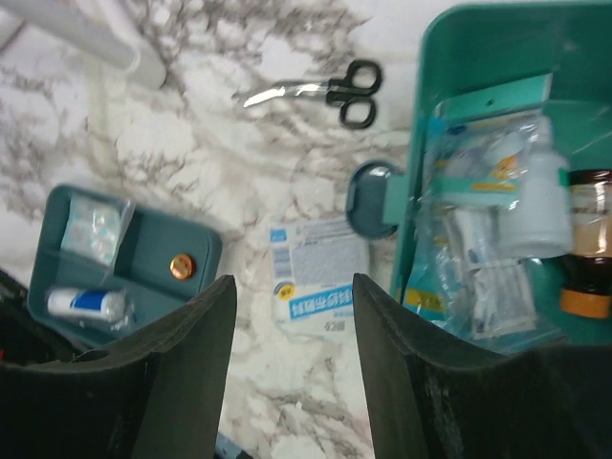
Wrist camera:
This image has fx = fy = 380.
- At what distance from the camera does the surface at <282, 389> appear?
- 0.358 m.
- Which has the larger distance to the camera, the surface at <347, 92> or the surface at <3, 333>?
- The surface at <3, 333>.
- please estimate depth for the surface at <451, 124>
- 0.303 m.
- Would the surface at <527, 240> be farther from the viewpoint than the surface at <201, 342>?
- Yes.
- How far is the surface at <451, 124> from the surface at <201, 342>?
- 0.277 m.
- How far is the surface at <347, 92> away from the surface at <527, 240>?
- 0.196 m.
